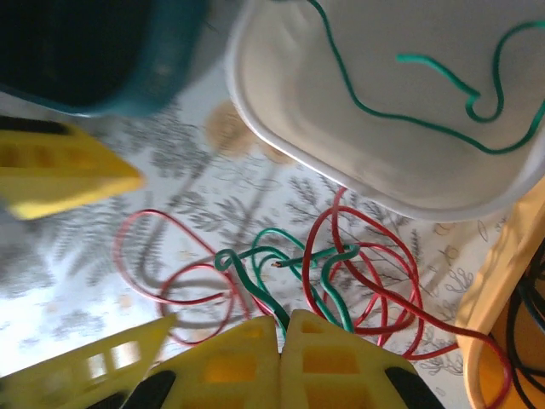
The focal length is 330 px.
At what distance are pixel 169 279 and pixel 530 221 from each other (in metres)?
0.237

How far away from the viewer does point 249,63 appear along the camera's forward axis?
18.3 centimetres

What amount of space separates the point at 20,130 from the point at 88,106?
0.078 m

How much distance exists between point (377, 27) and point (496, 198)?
5.31 inches

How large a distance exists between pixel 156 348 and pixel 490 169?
20.7 centimetres

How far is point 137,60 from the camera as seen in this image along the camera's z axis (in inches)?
10.15

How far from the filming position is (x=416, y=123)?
212mm

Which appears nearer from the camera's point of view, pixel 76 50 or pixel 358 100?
pixel 358 100

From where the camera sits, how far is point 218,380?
71mm

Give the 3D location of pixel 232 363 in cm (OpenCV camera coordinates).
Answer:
(-0.9, 3.4, 7.1)

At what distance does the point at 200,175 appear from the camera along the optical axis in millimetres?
253

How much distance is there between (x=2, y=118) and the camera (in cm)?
12.5

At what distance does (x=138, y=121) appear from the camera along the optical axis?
264mm

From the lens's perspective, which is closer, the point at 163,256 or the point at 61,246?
the point at 163,256

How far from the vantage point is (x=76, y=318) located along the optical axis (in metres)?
0.288

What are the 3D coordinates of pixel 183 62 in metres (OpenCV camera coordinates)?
(-0.065, -0.100, 0.234)

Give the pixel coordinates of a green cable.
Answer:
[261, 294]

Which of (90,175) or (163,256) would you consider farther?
(163,256)
